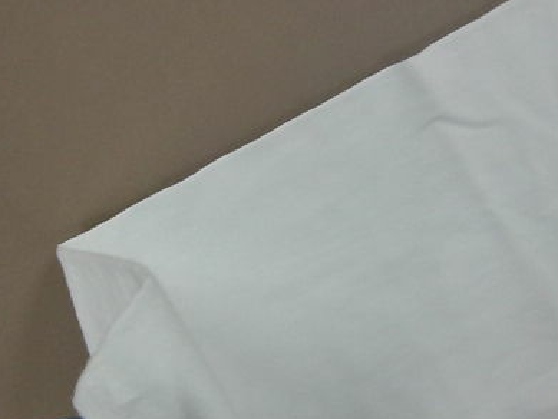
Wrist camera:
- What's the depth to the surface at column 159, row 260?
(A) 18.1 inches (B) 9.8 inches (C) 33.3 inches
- B
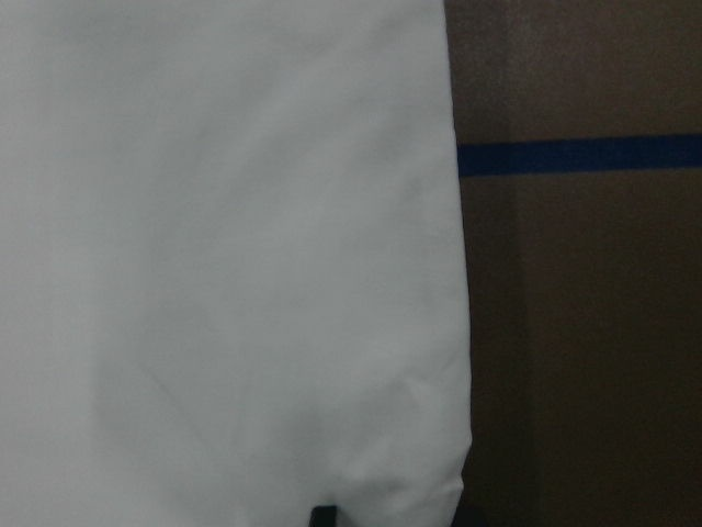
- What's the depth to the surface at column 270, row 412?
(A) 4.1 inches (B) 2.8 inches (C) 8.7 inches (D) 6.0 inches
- D
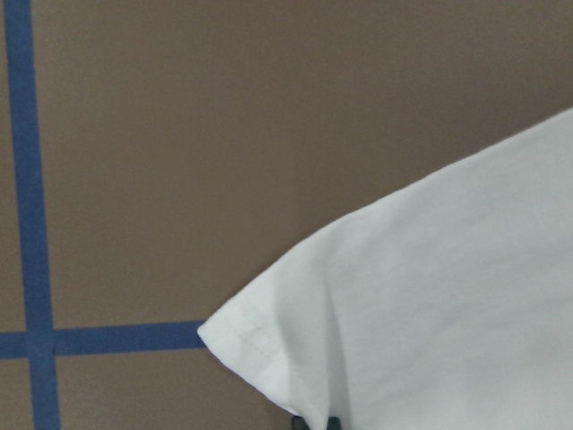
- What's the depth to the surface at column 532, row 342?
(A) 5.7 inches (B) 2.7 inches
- A
